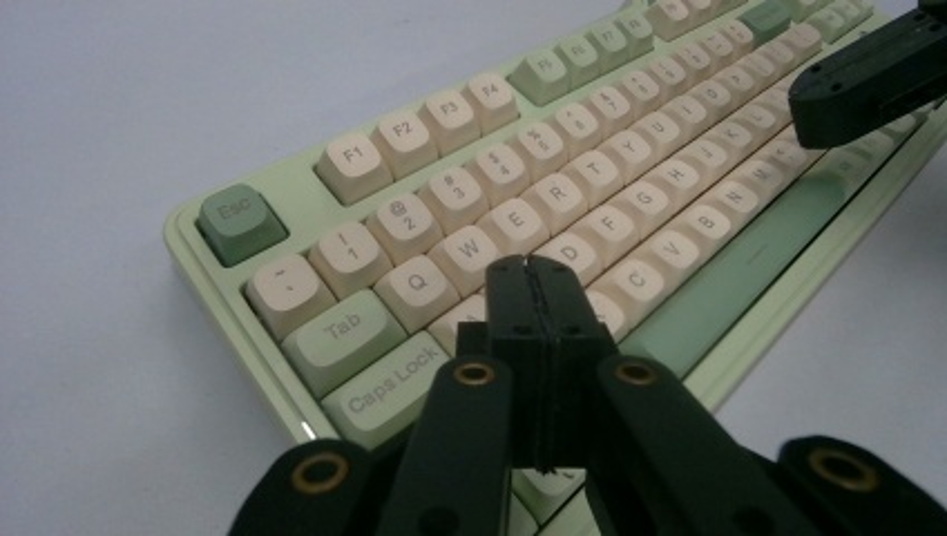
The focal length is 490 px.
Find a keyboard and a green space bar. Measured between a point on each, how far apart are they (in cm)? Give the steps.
Keyboard: pixel (606, 157), depth ≈ 16.9 cm
Green space bar: pixel (684, 327), depth ≈ 13.8 cm
Offset in the image plane ≈ 5.7 cm
Depth offset = 16.9 − 13.8 = 3.1 cm
Straight-line distance = √(offset in the image plane² + depth offset²) = √(5.7² + 3.1²) = 6.5 cm
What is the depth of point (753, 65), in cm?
21.6
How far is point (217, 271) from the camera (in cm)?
13.1
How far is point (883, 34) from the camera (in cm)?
15.3
